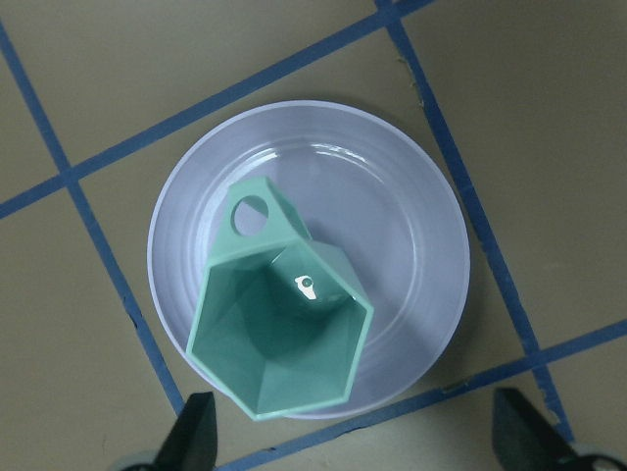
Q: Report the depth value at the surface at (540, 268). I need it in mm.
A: The depth is 289 mm.
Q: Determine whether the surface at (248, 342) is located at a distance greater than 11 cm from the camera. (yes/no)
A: Yes
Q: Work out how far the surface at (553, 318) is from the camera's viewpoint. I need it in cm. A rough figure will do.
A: I'd say 29 cm.
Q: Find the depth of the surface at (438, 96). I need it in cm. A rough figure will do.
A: Maybe 28 cm.
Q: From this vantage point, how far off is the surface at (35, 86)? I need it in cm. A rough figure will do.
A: About 31 cm from the camera.
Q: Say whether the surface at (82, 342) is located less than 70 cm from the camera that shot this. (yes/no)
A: Yes
